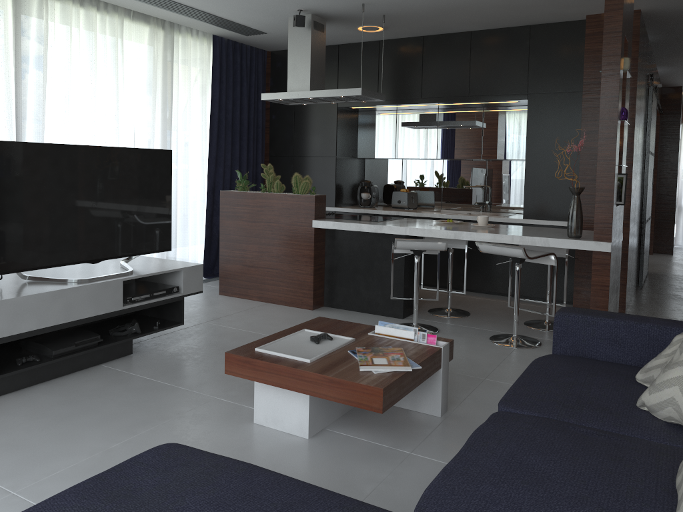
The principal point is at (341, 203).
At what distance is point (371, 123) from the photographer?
6820mm

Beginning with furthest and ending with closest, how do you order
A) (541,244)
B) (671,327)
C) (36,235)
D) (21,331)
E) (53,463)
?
(541,244), (36,235), (21,331), (671,327), (53,463)

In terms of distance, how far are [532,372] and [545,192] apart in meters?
3.10

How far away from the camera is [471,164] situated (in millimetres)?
6437

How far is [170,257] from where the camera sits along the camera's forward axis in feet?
19.3

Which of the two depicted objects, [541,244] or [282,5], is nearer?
[541,244]

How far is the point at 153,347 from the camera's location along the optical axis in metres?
3.82

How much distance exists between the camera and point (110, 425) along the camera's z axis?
105 inches

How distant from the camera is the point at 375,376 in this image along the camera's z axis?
2407 mm

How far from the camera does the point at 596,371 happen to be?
8.43ft

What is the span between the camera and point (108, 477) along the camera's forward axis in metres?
1.68

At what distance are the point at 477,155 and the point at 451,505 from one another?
4946 mm

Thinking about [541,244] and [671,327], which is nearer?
[671,327]

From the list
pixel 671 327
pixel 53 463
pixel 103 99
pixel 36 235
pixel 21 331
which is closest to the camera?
pixel 53 463

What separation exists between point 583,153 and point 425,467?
358 centimetres

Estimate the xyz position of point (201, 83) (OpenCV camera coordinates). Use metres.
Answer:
(-1.46, -1.24, 6.12)

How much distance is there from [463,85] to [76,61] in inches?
138

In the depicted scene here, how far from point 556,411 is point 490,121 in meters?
4.31

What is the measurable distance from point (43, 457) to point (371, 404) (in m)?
1.34

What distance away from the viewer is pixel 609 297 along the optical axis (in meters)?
3.82

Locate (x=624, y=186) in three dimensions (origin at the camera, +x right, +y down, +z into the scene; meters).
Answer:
(1.96, -0.12, 4.08)

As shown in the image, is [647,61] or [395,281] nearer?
[395,281]

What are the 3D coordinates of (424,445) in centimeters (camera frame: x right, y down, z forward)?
(36, 105, 254)
